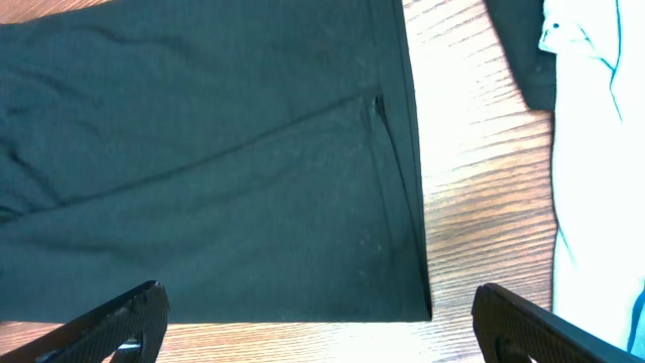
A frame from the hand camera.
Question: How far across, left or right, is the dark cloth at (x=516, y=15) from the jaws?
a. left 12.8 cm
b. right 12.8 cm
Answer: b

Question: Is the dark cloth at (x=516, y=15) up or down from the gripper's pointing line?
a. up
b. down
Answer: a

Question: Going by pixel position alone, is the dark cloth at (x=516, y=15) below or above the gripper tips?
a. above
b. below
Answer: a

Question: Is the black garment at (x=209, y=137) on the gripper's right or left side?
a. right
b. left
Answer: b

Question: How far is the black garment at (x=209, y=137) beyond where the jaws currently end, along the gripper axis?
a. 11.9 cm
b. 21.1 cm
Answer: b

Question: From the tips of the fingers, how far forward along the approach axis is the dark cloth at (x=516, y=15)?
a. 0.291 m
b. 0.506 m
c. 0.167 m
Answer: c

